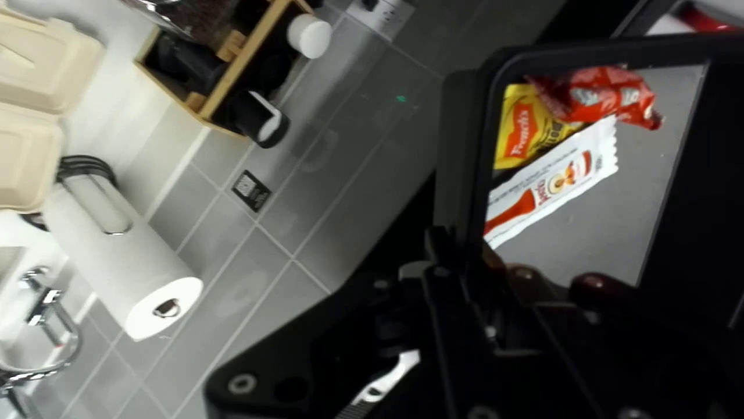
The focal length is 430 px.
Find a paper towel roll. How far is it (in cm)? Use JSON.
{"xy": [125, 256], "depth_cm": 66.7}
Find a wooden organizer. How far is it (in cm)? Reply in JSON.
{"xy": [203, 110], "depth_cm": 67.7}
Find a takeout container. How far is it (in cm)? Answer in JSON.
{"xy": [29, 152], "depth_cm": 65.8}
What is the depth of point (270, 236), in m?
0.77
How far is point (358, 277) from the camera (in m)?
0.12
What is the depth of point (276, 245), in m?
0.77
